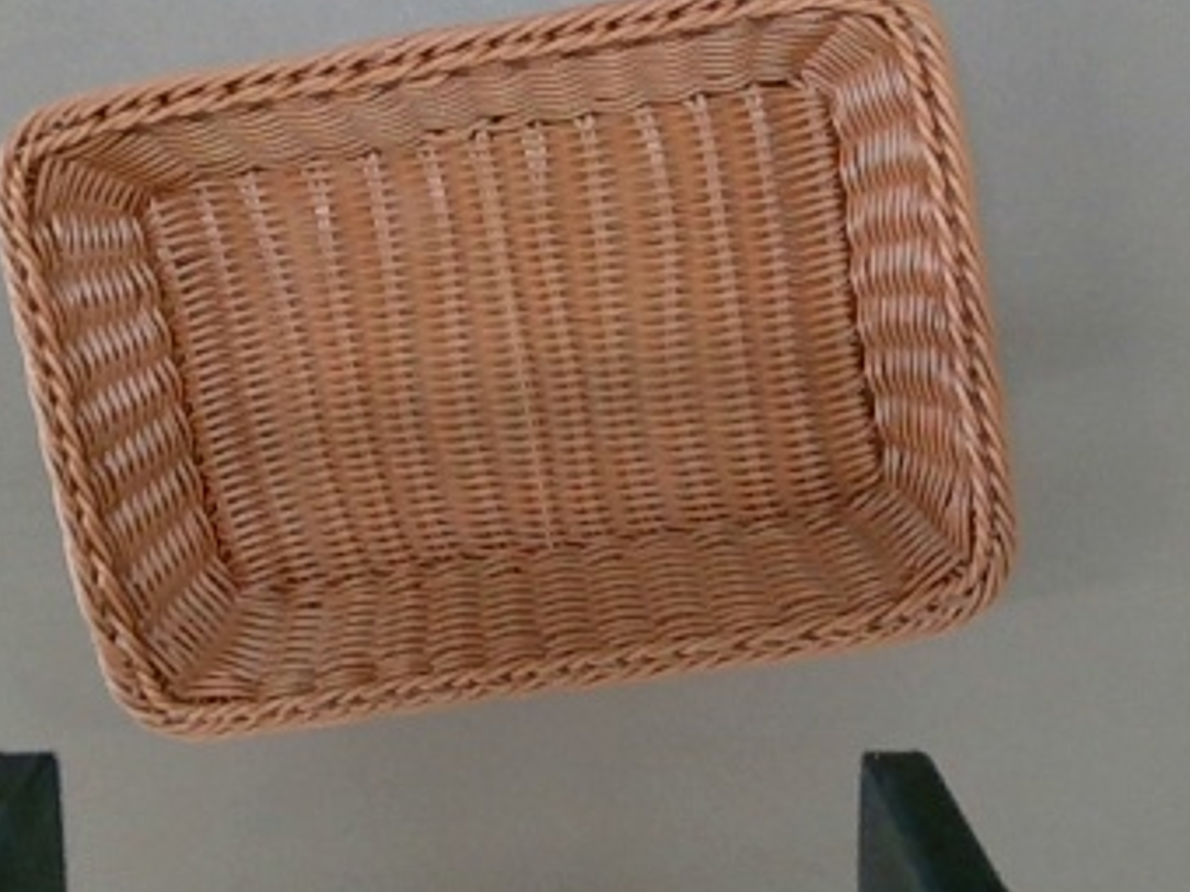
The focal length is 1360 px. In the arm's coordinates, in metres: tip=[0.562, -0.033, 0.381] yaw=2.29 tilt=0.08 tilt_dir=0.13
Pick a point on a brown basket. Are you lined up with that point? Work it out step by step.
Brown basket: pixel (519, 358)
Where the gripper would land: (566, 280)
Error right in the image ≈ -0.019 m
Error up in the image ≈ -0.031 m
Image right, in the arm's axes = (cos(yaw), sin(yaw)) = (cos(2.29), sin(2.29)) = (-0.659, 0.752)
Image up, in the arm's axes = (-sin(yaw), cos(yaw)) = (-0.752, -0.659)
Move = error right × image right + error up × image up = -0.019 × (-0.659, 0.752) + (-0.031) × (-0.752, -0.659) = (0.036, 0.006) m
Target = tip + move = (0.562, -0.033) + (0.036, 0.006) = (0.598, -0.027) m
Length of the move = √(0.036² + 0.006²) = 0.036 m
Lined up (within 0.02 m)? 0.036 ≥ 0.02, so no
